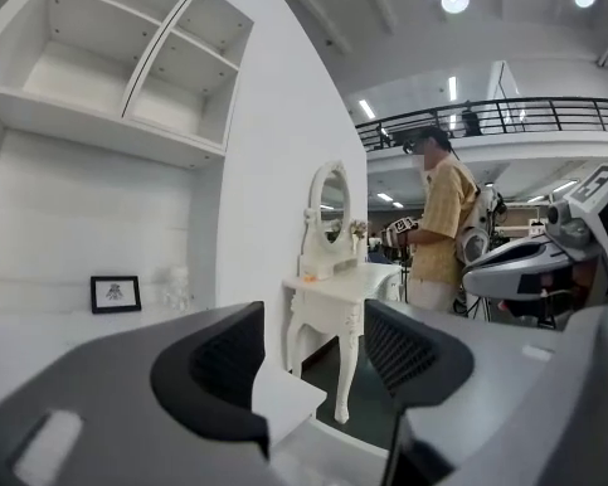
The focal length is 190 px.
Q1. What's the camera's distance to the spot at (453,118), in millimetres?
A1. 3062 mm

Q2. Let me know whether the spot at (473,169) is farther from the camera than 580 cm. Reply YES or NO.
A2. NO

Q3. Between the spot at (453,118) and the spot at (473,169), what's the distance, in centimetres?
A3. 131.5 cm

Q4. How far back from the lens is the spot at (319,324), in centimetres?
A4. 98.6 cm

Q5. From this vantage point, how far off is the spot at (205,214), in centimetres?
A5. 56.7 cm

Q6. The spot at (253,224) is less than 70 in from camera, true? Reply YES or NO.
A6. YES

